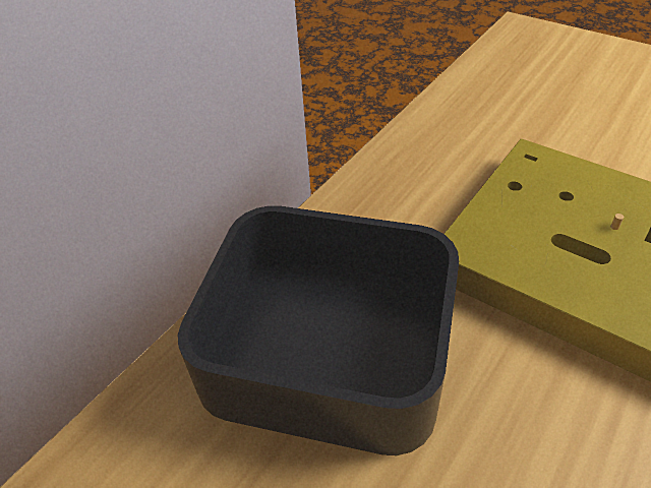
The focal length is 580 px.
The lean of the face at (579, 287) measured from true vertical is 90°.
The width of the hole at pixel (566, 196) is 1 centimetre.
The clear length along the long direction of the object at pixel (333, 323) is 12 centimetres.
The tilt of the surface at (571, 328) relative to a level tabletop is 90°.
